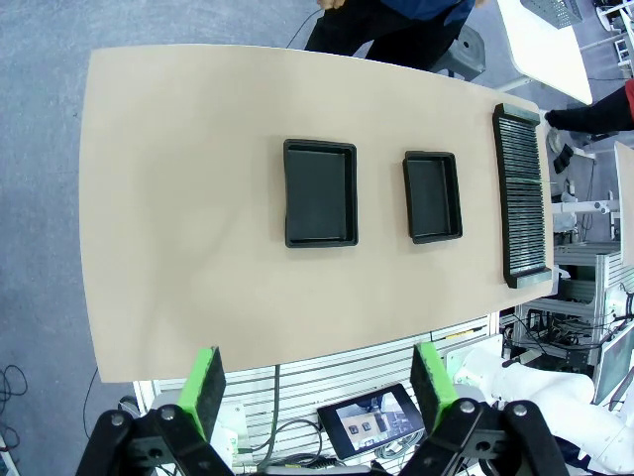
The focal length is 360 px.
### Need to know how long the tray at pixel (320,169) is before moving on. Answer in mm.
around 190 mm

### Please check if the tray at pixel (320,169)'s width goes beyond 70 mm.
yes

